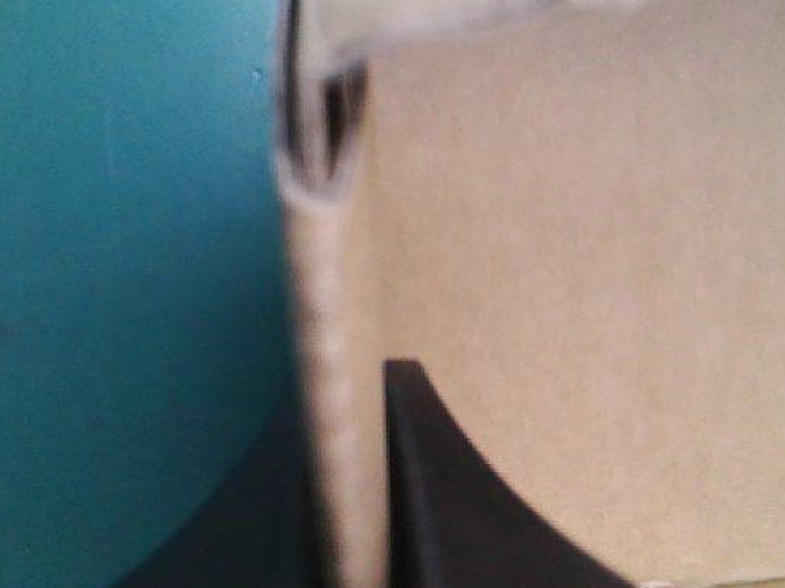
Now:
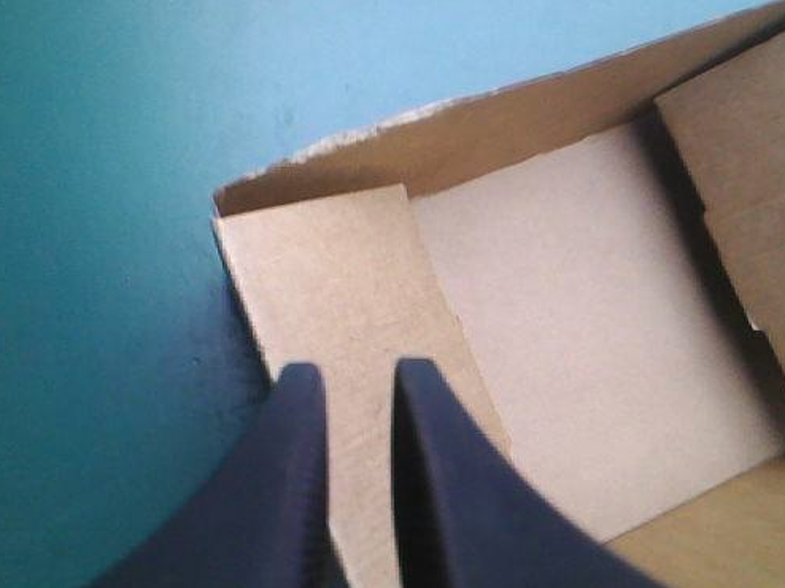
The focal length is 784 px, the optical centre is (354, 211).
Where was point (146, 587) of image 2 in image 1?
on the gripper
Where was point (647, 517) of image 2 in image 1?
out of view
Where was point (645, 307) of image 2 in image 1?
out of view
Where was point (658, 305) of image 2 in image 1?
out of view
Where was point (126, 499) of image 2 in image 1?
[153, 312]
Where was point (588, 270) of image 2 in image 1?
out of view
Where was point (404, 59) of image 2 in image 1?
out of view
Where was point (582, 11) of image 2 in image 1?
out of view
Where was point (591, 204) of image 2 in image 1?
out of view
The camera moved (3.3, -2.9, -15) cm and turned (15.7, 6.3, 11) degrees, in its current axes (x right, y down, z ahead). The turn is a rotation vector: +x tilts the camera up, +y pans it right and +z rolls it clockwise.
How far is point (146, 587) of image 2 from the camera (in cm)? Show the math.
In image 1: it moves with the camera, so can't triangulate
Depth by eye: about 6.4 cm
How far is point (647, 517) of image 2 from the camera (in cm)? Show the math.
In image 1: out of view, so can't triangulate
Depth by eye: about 36.5 cm
